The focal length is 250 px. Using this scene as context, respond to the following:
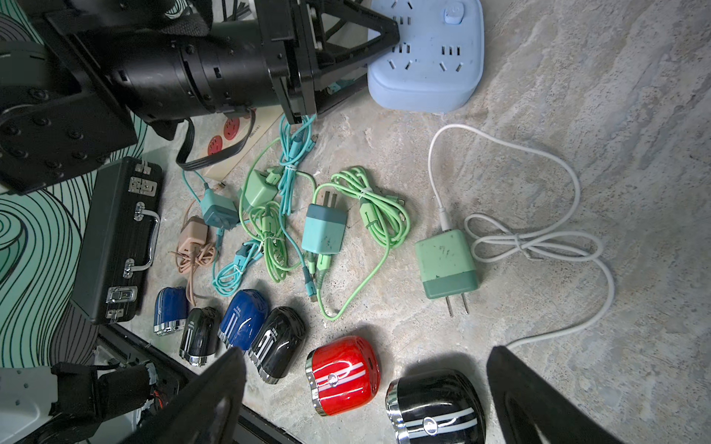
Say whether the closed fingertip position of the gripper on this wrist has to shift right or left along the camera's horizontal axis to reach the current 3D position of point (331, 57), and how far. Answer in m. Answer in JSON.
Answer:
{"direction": "left", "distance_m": 0.022}

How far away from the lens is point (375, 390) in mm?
232

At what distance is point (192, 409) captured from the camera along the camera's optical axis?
6.9cm

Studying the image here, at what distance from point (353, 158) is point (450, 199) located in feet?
0.395

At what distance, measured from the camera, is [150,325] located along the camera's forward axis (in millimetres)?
472

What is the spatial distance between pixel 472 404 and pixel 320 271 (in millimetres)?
173

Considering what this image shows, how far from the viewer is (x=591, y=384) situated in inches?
6.68

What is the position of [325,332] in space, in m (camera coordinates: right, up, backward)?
(-0.040, -0.118, -0.278)

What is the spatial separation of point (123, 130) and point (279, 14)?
0.422ft

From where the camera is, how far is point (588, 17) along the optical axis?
0.661 ft

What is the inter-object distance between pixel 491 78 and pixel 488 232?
0.134 metres

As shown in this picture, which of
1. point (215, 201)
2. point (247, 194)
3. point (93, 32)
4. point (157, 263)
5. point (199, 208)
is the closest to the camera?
point (93, 32)

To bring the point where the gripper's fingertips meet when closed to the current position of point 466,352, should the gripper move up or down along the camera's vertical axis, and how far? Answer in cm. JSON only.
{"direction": "down", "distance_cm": 5.3}

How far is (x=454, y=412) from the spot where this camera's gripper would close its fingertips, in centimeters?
13.5

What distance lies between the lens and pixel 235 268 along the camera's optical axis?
346mm

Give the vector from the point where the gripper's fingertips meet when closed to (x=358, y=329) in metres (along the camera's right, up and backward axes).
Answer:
(-0.003, -0.056, -0.163)

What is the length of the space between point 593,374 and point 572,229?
0.094m

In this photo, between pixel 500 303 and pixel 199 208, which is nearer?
pixel 500 303

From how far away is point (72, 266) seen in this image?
563 mm

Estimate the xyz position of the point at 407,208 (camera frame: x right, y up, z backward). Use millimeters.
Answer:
(47, 10, -253)

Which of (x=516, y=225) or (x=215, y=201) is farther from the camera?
(x=215, y=201)

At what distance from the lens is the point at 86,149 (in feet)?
0.539

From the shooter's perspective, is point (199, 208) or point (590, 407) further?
point (199, 208)

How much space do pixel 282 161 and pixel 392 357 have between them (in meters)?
0.254

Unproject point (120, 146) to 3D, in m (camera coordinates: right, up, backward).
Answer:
(-0.169, 0.048, -0.174)

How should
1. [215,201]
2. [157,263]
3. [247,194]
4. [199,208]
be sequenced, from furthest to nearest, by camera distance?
[157,263] > [199,208] > [215,201] > [247,194]

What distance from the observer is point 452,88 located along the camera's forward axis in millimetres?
208
